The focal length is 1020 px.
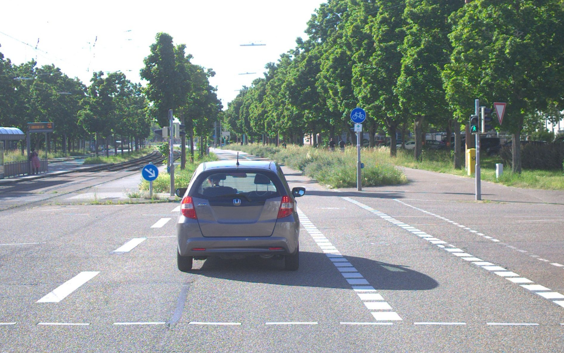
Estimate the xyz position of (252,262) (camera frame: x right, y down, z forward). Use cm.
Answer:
(-38, 112, 1334)

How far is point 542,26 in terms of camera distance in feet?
134

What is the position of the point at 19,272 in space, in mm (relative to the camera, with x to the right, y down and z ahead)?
(-3677, 1329, 14327)

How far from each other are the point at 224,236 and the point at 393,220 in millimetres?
12436

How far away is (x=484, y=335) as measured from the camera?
9.20 m

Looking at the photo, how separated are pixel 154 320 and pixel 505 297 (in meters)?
4.21

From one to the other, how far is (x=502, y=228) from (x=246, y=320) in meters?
13.3

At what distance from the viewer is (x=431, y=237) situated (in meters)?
20.0

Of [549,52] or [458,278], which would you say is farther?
[549,52]

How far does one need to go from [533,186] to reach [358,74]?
123 ft

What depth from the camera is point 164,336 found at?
9110 mm

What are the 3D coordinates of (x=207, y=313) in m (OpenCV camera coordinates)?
(-0.77, 1.39, 10.45)

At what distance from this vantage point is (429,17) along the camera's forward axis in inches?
2088

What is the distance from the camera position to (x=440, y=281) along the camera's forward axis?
13.3 m

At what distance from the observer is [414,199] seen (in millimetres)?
35209

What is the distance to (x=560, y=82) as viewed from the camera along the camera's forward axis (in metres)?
40.1

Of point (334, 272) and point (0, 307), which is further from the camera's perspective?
point (334, 272)

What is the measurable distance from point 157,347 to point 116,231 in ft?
46.1

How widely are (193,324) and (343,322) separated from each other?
4.75 ft

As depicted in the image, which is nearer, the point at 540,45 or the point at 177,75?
the point at 540,45

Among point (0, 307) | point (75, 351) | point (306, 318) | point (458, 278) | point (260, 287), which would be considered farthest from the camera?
point (458, 278)

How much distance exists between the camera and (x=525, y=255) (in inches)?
648

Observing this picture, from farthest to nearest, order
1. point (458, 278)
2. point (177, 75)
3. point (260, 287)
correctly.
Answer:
1. point (177, 75)
2. point (458, 278)
3. point (260, 287)
